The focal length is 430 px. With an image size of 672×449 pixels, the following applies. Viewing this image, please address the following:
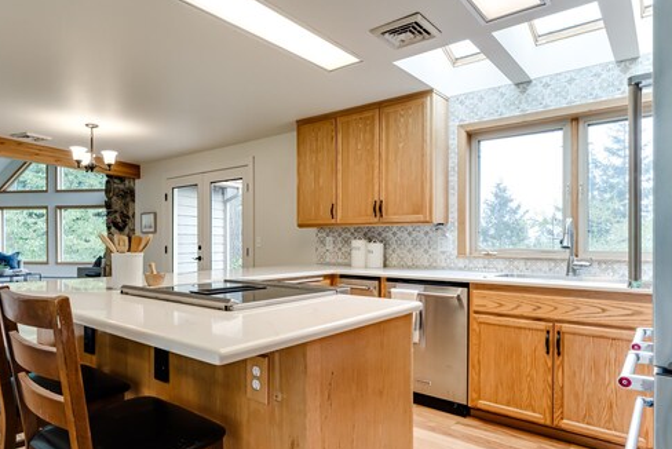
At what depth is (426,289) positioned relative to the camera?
3.03 metres

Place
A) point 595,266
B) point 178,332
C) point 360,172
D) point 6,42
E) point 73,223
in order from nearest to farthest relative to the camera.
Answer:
1. point 178,332
2. point 6,42
3. point 595,266
4. point 360,172
5. point 73,223

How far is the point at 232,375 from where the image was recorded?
135 cm

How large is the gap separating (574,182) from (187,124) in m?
3.44

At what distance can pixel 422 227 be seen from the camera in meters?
3.79

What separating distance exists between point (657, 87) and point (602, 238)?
8.75 feet

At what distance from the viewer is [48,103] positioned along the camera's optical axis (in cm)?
348

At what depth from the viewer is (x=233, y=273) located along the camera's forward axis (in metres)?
3.17

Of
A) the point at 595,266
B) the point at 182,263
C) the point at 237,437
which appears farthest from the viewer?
the point at 182,263

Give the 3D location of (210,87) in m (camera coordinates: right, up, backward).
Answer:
(-0.99, 1.06, -3.30)

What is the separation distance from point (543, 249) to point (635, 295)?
964mm

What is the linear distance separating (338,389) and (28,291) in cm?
167

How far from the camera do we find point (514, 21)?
8.05 ft

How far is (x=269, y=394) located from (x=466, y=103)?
309 cm

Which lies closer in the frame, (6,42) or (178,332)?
(178,332)

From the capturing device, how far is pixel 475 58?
340 cm

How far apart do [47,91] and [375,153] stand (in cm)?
266

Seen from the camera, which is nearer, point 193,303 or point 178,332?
point 178,332

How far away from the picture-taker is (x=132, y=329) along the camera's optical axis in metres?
1.06

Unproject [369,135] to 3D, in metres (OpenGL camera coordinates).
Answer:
(0.28, 0.76, -3.76)

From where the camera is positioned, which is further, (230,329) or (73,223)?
(73,223)

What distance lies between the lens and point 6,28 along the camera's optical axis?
7.45ft

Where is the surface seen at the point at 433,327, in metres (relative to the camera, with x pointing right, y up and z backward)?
(0.66, -0.72, -3.00)
